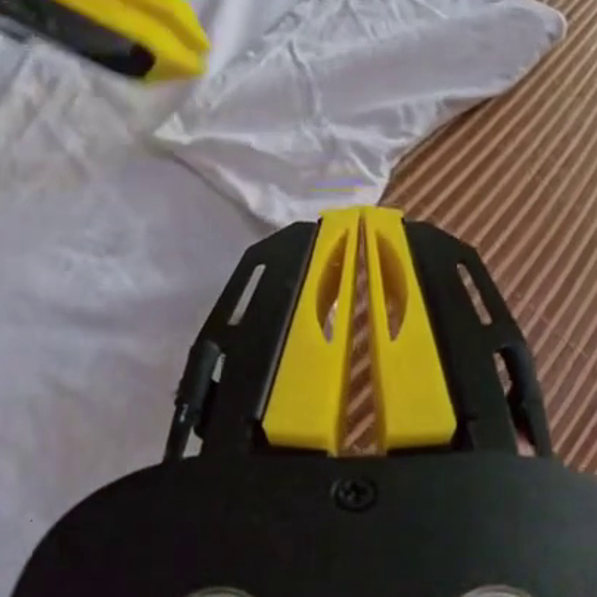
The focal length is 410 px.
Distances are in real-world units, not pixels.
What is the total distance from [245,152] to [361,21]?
0.578 ft

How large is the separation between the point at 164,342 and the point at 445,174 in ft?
0.764

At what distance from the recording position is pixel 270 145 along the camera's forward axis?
296 millimetres

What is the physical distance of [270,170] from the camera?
29.3cm

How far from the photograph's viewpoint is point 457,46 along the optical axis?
1.009 ft

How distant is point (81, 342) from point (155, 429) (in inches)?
3.02

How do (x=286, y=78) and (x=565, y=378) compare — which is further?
(x=286, y=78)

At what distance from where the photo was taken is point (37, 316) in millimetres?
279

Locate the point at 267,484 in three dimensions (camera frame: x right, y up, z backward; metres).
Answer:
(-0.005, -0.026, -0.057)

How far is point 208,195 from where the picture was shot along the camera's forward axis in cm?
29.2

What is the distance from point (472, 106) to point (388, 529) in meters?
0.337

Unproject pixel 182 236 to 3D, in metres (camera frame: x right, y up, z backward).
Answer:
(-0.082, 0.040, -0.286)

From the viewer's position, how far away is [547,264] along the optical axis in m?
0.270

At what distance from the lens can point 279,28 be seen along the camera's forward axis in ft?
1.056

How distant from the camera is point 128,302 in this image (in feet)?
0.915

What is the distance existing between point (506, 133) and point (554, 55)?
0.425ft

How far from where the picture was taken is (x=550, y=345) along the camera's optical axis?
0.259 meters

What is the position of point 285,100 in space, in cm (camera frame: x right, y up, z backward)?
(-1.3, 15.4, -30.4)

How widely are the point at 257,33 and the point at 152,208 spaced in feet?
0.617

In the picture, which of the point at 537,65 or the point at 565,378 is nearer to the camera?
the point at 565,378

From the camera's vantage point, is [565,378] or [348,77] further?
[348,77]
